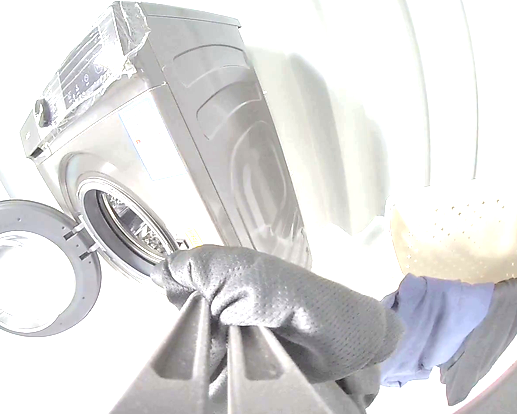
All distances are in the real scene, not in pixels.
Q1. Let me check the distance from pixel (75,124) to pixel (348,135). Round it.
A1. About 29 inches.

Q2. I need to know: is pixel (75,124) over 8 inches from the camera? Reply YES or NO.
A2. YES.

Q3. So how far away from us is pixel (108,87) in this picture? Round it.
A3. About 9 inches.

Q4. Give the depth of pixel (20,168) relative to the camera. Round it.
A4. About 64 inches.

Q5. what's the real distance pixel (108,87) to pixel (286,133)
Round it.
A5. About 24 inches.

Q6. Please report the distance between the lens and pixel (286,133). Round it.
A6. About 30 inches.

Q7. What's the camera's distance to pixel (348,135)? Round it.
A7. About 27 inches.

